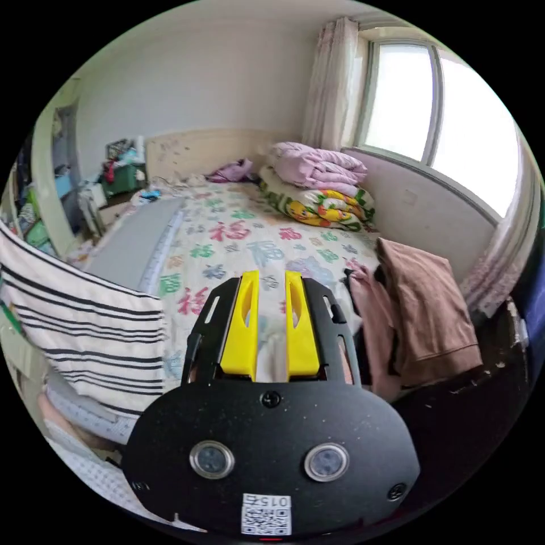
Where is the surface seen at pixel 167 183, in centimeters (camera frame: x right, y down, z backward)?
(-140.8, -125.5, -169.4)

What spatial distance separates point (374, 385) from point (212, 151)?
2973 millimetres

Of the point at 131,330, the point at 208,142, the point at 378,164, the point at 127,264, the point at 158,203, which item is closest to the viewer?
the point at 131,330

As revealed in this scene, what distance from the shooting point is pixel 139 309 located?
0.524 metres

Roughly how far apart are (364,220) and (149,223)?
1.943m

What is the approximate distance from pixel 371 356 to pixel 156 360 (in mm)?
700

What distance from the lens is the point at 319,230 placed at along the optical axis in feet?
3.907

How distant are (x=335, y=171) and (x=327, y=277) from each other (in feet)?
2.935

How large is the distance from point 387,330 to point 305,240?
29.37 inches

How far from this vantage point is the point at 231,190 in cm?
172.8

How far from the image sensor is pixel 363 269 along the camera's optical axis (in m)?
0.632

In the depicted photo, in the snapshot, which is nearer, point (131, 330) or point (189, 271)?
point (131, 330)

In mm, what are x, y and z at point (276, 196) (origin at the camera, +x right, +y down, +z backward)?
(53, -725, -1362)

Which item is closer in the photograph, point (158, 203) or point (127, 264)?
point (127, 264)

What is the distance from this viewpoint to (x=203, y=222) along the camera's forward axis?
1.095 meters

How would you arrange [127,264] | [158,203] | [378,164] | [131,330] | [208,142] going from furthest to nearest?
[208,142]
[158,203]
[378,164]
[127,264]
[131,330]

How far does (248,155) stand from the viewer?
2.091 m

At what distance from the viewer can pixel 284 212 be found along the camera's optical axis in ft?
4.216

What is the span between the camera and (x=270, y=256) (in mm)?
866

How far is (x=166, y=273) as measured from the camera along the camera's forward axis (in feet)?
2.275

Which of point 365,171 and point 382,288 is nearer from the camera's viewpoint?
point 382,288

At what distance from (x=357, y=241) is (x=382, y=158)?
0.897 metres

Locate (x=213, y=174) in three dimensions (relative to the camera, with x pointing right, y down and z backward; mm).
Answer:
(-863, -1523, -2036)
